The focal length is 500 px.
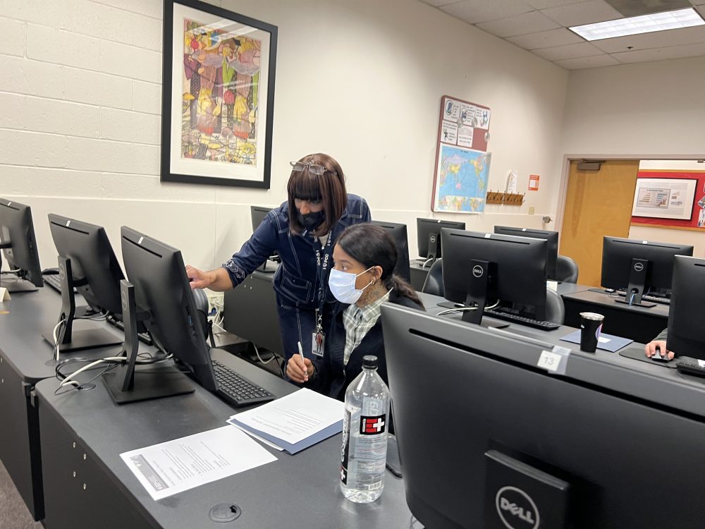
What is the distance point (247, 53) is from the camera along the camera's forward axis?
3291 mm

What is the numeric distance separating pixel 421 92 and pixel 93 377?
3.94 meters

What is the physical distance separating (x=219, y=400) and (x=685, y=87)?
6.26m

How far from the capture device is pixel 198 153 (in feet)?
10.3

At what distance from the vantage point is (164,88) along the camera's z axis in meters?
2.94

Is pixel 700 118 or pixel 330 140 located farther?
pixel 700 118

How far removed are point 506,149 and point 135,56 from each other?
4151mm

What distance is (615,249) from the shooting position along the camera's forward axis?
9.69ft

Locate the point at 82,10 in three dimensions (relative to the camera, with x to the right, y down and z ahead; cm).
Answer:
(-143, -134, 262)

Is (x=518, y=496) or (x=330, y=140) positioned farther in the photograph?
(x=330, y=140)

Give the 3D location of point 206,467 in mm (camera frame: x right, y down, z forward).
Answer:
(-306, 424, 1040)

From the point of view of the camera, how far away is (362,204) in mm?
2160

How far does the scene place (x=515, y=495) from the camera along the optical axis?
588mm

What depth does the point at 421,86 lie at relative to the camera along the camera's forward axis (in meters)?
4.59

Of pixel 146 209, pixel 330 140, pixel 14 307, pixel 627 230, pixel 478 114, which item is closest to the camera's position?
pixel 14 307

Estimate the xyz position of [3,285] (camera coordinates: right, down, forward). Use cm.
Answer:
(-179, 11, 255)

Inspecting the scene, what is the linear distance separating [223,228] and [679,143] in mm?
5202

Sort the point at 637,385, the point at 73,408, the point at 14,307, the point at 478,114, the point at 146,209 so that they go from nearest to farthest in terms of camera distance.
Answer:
the point at 637,385, the point at 73,408, the point at 14,307, the point at 146,209, the point at 478,114

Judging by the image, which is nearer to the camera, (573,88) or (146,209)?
(146,209)

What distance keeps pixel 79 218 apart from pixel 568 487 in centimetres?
289

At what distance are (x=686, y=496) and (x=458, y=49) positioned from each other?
503 centimetres

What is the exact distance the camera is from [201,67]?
3.08m

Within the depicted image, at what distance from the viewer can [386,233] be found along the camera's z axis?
1.73 meters
